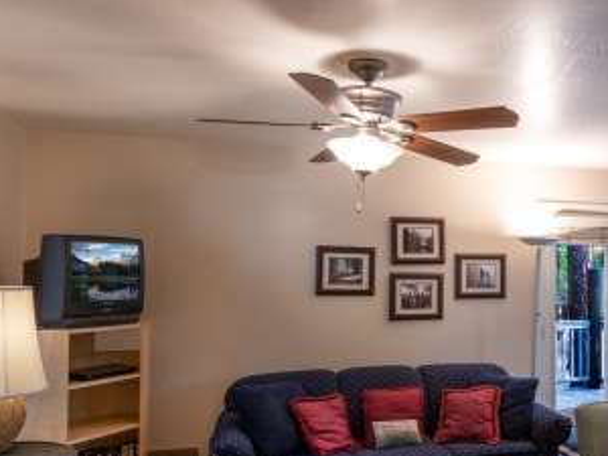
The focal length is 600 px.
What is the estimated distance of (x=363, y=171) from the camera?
2.66 meters

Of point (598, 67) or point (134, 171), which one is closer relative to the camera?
point (598, 67)

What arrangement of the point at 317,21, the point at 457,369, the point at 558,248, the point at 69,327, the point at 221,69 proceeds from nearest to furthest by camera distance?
the point at 317,21, the point at 221,69, the point at 69,327, the point at 457,369, the point at 558,248

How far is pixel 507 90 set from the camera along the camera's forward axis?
289 cm

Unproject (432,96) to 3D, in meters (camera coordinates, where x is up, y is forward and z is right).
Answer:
(0.68, 3.05, 0.68)

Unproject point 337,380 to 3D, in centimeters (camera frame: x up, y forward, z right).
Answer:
(-107, 415, 26)

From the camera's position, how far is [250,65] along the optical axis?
9.27 feet

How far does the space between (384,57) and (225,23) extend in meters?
0.65

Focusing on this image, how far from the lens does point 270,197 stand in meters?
4.53

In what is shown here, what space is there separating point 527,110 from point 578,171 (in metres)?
1.94

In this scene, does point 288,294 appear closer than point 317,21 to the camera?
No

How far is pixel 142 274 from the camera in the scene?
12.9ft

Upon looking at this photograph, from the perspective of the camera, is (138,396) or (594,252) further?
(594,252)

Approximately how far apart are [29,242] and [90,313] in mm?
1090

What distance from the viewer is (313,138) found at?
4262 mm

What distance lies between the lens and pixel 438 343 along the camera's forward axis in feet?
14.9

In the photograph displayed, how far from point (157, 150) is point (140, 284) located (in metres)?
1.06

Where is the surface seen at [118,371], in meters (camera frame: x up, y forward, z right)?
(-0.86, 3.77, -1.04)

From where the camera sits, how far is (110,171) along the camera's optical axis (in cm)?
447

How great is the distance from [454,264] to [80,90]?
2778 millimetres

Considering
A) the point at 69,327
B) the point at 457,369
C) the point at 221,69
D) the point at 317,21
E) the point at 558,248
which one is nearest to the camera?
the point at 317,21

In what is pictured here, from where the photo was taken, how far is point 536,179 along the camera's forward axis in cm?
475

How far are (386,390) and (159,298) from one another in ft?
5.57
